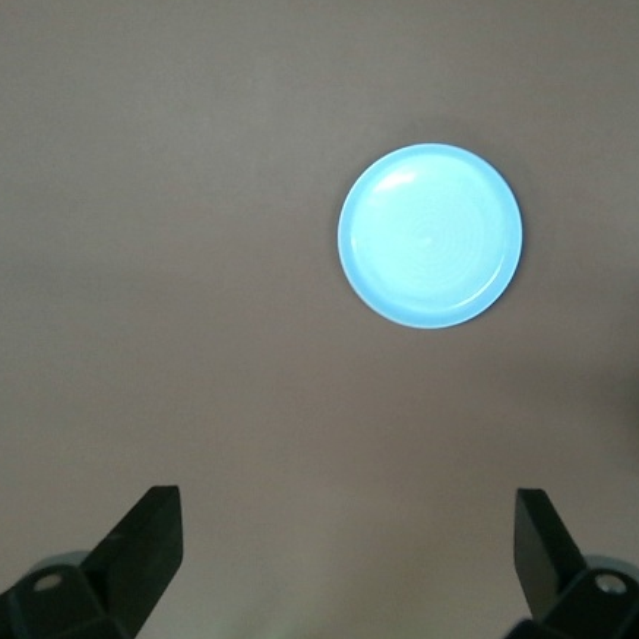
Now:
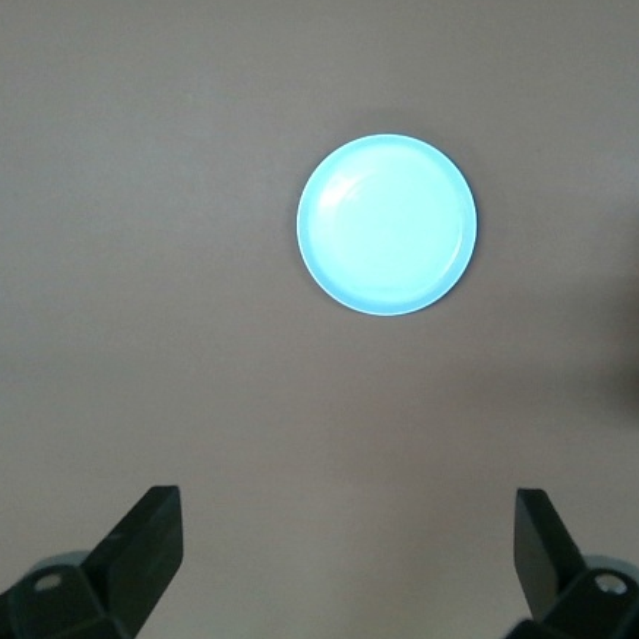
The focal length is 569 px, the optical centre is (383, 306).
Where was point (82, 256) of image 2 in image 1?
[129, 226]
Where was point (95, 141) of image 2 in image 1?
[153, 114]
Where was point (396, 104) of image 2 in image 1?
[456, 114]
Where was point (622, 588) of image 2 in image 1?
on the gripper
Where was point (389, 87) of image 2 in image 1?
[451, 95]
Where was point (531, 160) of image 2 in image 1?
[588, 188]
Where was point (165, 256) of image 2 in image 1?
[208, 237]
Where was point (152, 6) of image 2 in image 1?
out of view
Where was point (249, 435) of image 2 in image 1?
[267, 421]
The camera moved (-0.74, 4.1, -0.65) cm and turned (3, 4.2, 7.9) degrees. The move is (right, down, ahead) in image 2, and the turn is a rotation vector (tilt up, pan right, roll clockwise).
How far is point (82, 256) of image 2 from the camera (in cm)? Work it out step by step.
Same point in image 1: (129, 226)
Lens distortion: small
With the camera's turn undone = (129, 226) rotated by (-3, -4.2, -7.9) degrees = (72, 293)
Parallax in y = 293 − 256 = 37 px
Pixels from centre = 293 − 306 = -13 px
Depth = (focal length × move down − pixels from centre × move ahead) ÷ parallax = (569 × 4.1 − (-13) × (-0.65)) ÷ 37 = (2332.9 − 8.45) ÷ 37 = 2324.45 ÷ 37 = 62.8 cm
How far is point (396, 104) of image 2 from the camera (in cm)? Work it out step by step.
Same point in image 1: (456, 114)
Lens distortion: small
With the camera's turn undone = (456, 114) rotated by (-3, -4.2, -7.9) degrees = (389, 142)
Parallax in y = 142 − 104 = 38 px
Pixels from centre = 142 − 306 = -164 px
Depth = (focal length × move down − pixels from centre × move ahead) ÷ parallax = (569 × 4.1 − (-164) × (-0.65)) ÷ 38 = (2332.9 − 106.6) ÷ 38 = 2226.3 ÷ 38 = 58.6 cm
